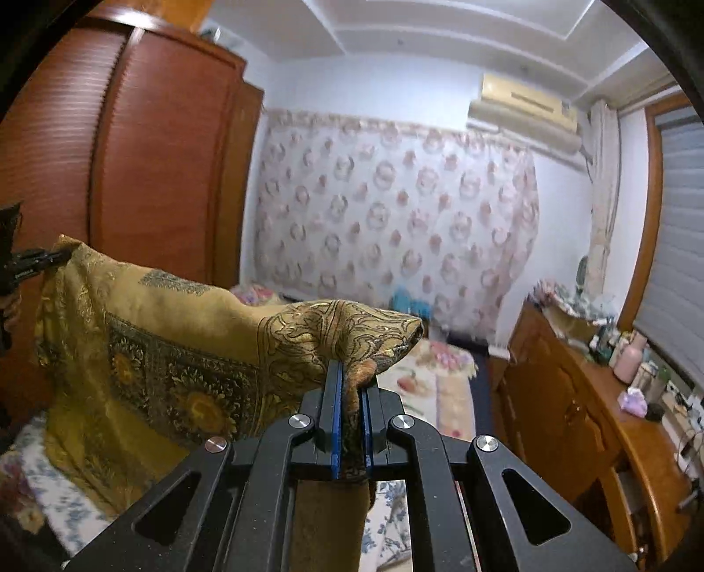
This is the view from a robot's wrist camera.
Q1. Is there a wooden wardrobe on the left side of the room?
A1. Yes, a reddish-brown one

Q2. Tell me if the cloth at <155, 342> is nearer to the camera than 0.3 metres. Return JSON.
A2. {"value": true}

Q3. Find the distance between point <462, 327> and the camera. (Unit: metres) Return JSON.
A3. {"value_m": 1.63}

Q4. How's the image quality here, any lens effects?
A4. Somewhat soft, with wide-angle distortion and dark rounded corners.

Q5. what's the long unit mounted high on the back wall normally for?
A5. cooling or heating the room

